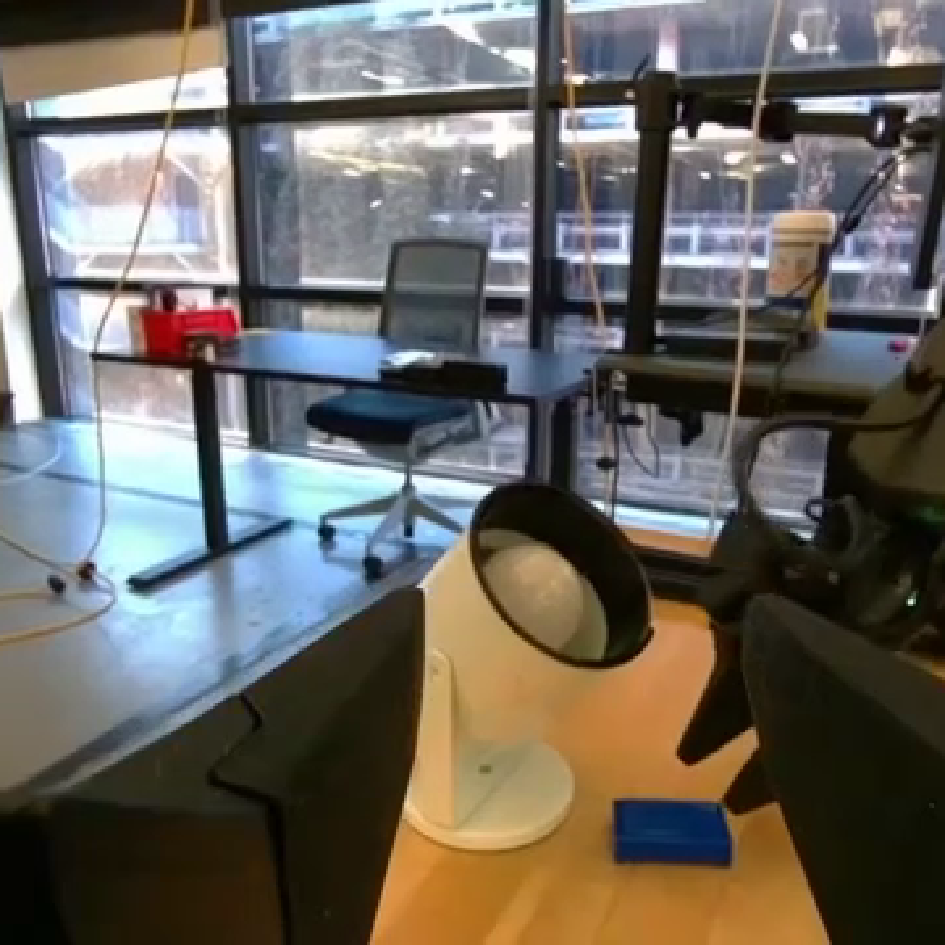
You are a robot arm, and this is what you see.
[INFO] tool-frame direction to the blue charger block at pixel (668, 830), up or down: down
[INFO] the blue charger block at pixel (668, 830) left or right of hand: right
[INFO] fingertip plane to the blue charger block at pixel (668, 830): 0.269 m
